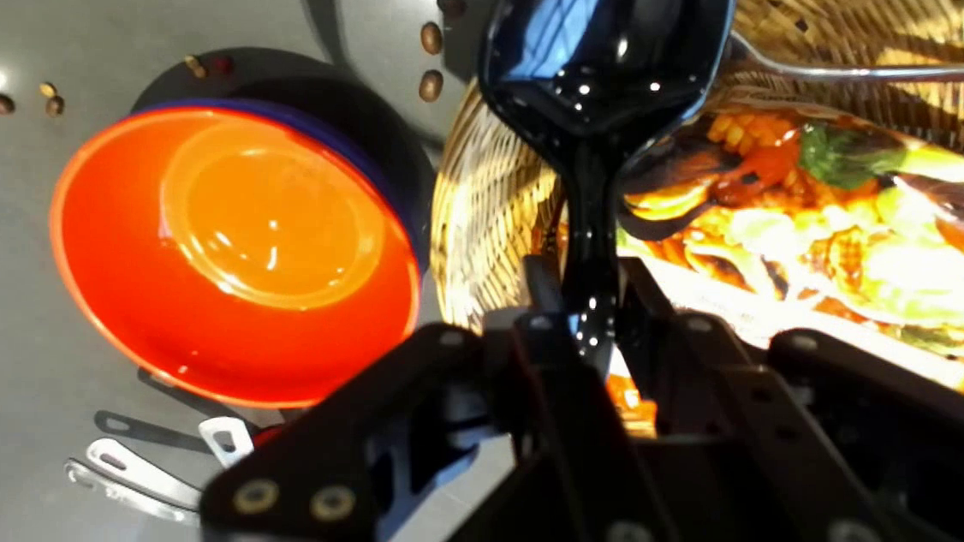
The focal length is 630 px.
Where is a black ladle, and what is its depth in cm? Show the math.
Location: (612, 20)
Opposite edges: (478, 79), (651, 143)
Size in pixels = sqrt((651 - 478)^2 + (143 - 79)^2) = 184 px
Physical size: about 4.7 cm
Depth = focal length * physical size / size in pixels = 630 * 4.7 / 184 = 16.1 cm
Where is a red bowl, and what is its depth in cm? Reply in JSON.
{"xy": [235, 258], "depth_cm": 29.3}
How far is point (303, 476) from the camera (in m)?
0.086
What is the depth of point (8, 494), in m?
0.421
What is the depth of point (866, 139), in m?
0.180
